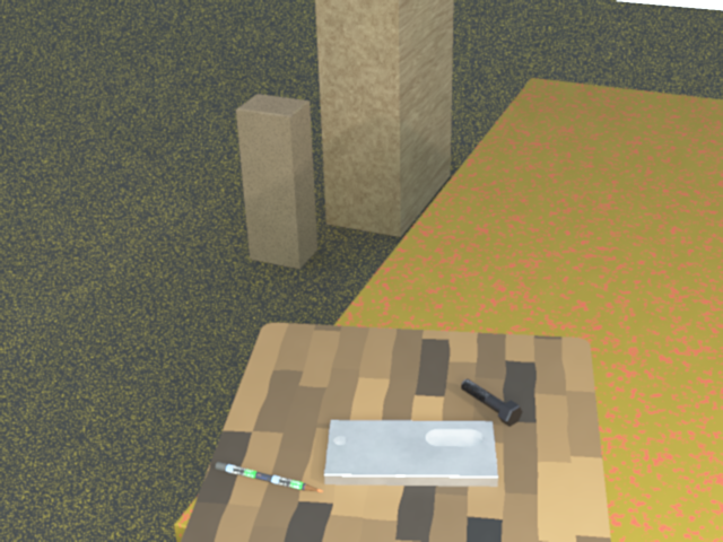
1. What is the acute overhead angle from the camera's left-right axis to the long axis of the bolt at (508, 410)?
51 degrees.
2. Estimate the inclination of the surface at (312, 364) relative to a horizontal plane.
0 degrees.
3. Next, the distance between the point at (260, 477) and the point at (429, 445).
19 cm.
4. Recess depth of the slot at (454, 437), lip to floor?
1 cm.
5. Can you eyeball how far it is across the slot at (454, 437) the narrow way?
3 cm.
